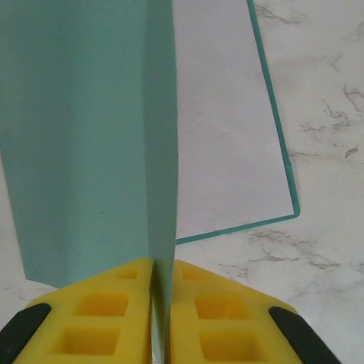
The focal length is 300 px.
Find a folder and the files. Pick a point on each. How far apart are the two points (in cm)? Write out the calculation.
Folder: at (82, 137), depth ≈ 25.8 cm
Files: at (226, 129), depth ≈ 27.4 cm
Offset in the image plane ≈ 12.9 cm
Depth offset = 27.4 − 25.8 = 1.6 cm
Straight-line distance = √(offset in the image plane² + depth offset²) = √(12.9² + 1.6²) = 13.0 cm
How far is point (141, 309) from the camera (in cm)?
6.4
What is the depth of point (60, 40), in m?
0.257
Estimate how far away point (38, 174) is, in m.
0.265
